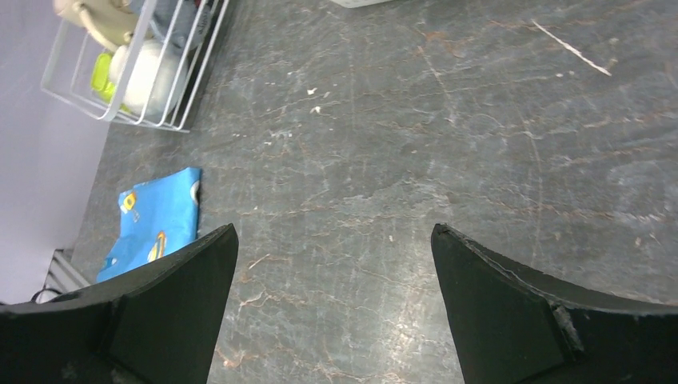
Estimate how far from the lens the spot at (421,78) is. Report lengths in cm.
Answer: Around 29.9 centimetres
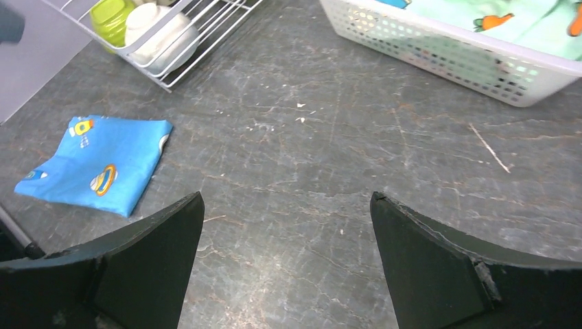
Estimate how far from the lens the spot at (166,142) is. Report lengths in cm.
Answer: Around 43.4 centimetres
